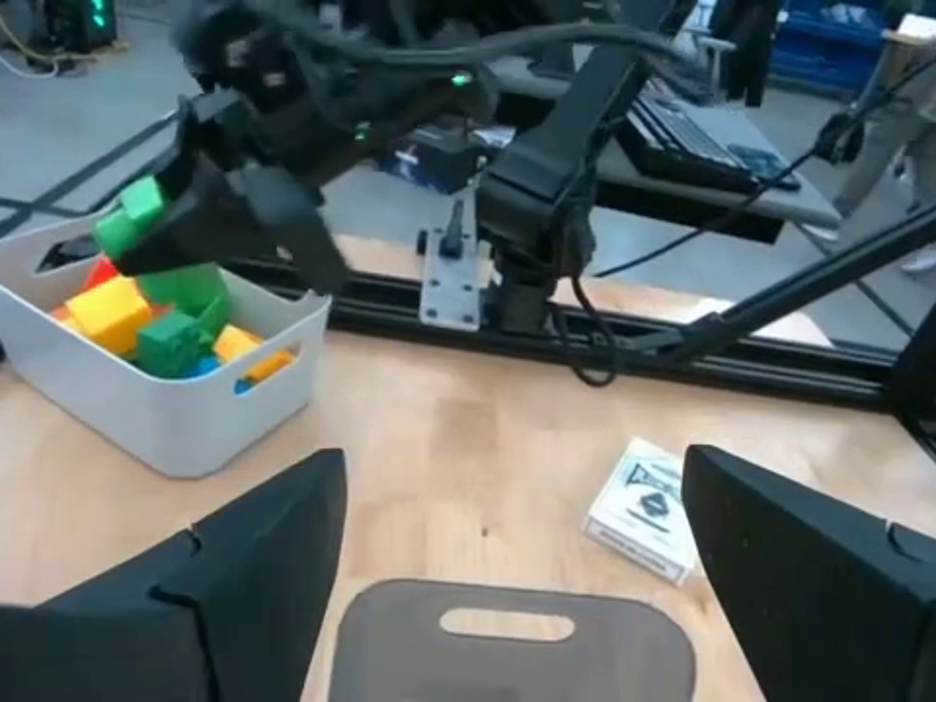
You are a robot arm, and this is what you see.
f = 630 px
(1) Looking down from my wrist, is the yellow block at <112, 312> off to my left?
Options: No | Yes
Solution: Yes
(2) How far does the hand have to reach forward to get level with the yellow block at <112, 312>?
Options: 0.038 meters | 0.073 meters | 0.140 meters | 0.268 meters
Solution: 0.268 meters
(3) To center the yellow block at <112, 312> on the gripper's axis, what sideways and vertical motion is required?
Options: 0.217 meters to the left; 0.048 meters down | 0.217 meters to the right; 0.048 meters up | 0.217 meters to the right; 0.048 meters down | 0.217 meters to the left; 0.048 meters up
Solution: 0.217 meters to the left; 0.048 meters down
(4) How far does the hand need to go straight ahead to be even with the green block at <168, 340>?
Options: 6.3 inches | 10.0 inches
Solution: 10.0 inches
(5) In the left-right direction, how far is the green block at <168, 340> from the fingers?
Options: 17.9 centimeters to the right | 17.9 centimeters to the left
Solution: 17.9 centimeters to the left
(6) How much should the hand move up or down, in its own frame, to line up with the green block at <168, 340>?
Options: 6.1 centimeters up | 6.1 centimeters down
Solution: 6.1 centimeters down
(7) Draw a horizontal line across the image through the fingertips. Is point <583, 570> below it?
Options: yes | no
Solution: yes
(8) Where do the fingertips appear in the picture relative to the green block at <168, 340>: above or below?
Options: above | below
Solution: below
